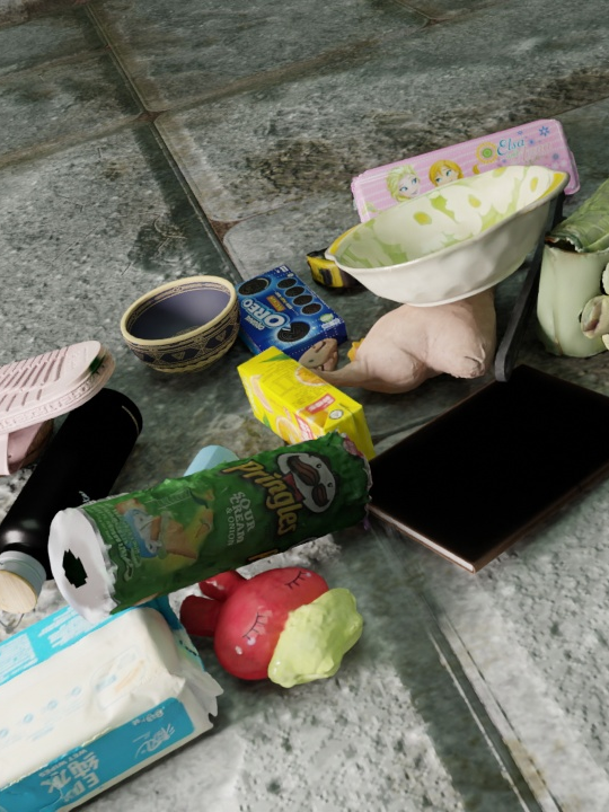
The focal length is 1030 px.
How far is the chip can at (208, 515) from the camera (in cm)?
68.2
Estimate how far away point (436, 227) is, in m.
0.83
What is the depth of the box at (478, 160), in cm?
111.5
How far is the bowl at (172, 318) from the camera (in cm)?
98.1
